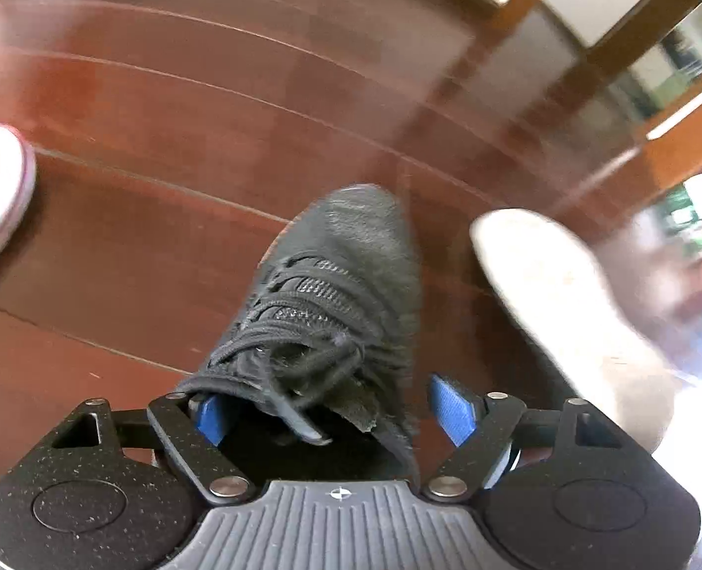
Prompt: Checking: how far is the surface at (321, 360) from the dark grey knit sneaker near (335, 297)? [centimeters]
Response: Looks like 3.2 cm.

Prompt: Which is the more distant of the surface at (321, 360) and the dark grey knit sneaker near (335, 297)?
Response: That would be the dark grey knit sneaker near (335, 297).

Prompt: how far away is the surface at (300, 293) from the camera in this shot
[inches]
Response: The depth is 5.3 in.

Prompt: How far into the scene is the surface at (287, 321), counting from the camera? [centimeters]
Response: It's 12.2 cm away.

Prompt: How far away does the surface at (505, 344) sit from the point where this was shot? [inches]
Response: 10.6 in, roughly.

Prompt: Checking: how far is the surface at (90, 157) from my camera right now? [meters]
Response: Close to 0.194 m.

